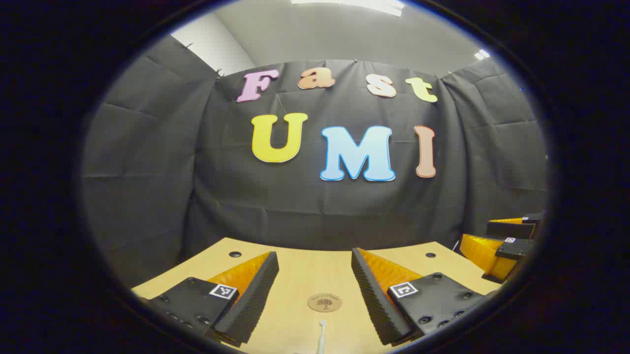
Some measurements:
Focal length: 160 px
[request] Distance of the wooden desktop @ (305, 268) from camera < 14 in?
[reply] No.
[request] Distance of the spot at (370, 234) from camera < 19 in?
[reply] No.
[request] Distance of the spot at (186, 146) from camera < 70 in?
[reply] Yes.
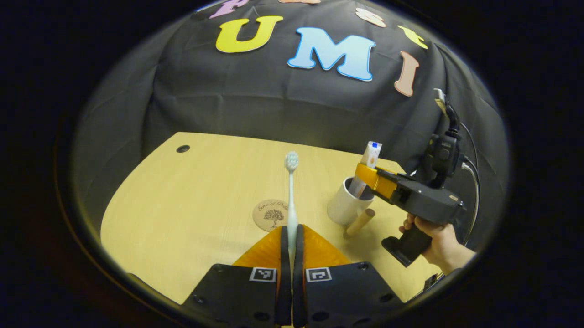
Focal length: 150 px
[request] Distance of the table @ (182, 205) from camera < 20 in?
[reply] Yes.
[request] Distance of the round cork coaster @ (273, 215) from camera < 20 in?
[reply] Yes.
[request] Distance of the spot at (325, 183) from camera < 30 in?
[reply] Yes.
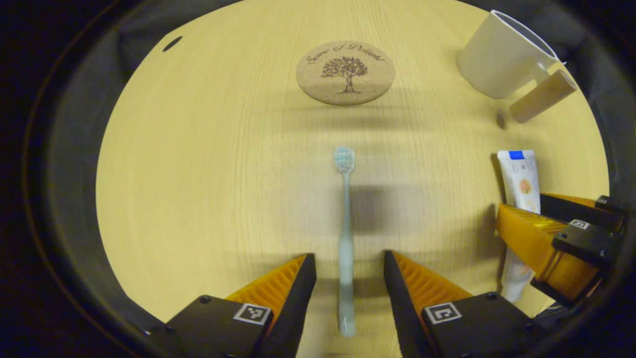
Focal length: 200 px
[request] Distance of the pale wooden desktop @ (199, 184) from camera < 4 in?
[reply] No.
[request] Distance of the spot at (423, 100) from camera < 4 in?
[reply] No.
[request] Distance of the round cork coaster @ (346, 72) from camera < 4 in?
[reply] No.
